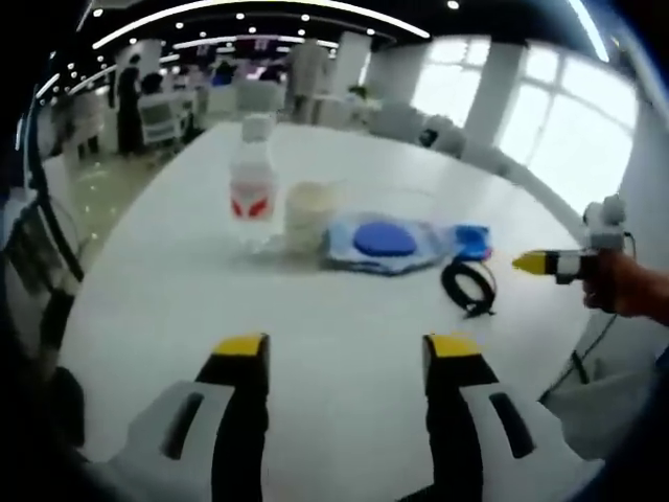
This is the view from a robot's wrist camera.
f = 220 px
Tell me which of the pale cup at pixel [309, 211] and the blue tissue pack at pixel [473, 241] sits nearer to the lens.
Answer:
the pale cup
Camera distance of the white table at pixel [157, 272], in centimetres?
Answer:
21.0 cm
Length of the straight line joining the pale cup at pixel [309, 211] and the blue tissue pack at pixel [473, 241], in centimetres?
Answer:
34.4 cm
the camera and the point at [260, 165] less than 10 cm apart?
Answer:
no
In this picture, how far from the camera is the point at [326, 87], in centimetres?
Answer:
401.8 cm
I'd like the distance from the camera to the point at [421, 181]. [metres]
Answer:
0.659 m
